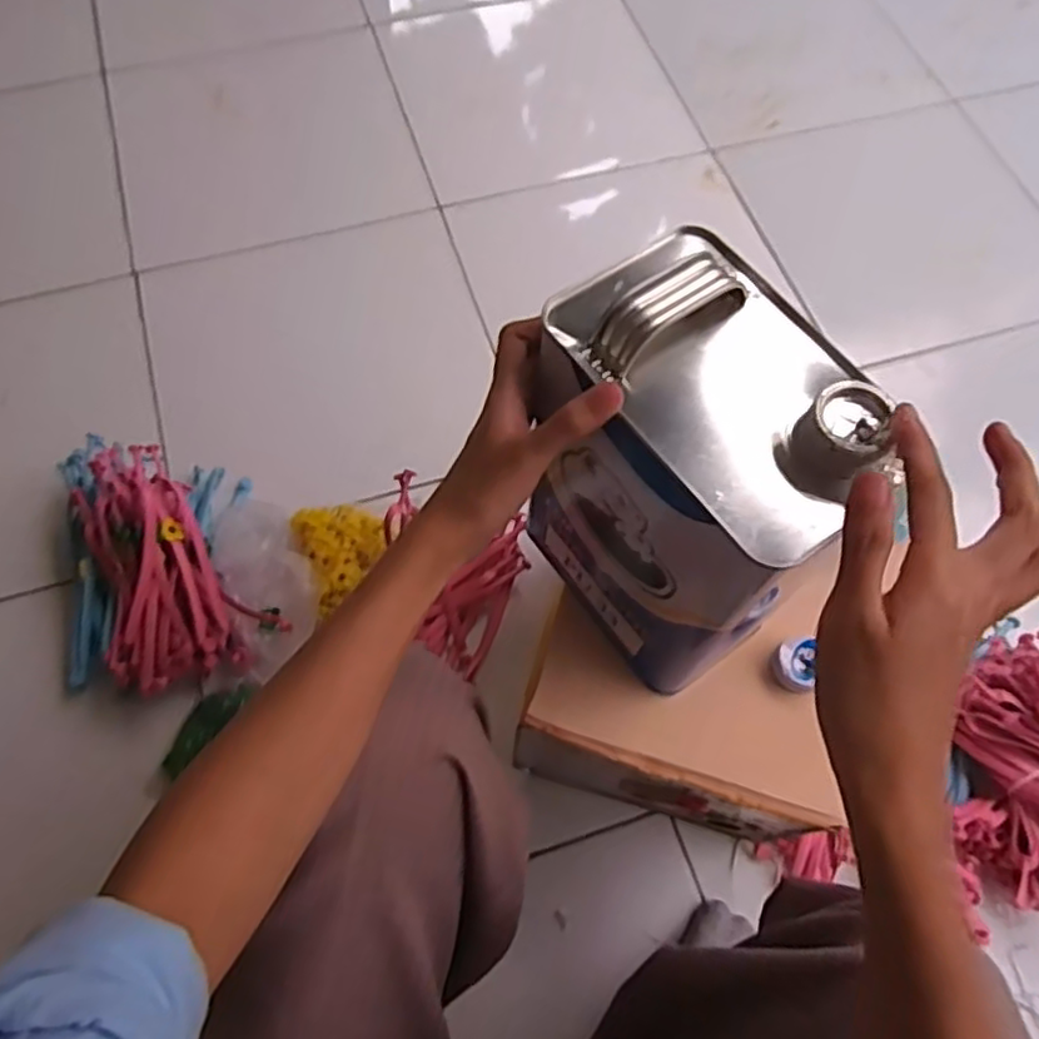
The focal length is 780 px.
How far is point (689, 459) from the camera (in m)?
0.40
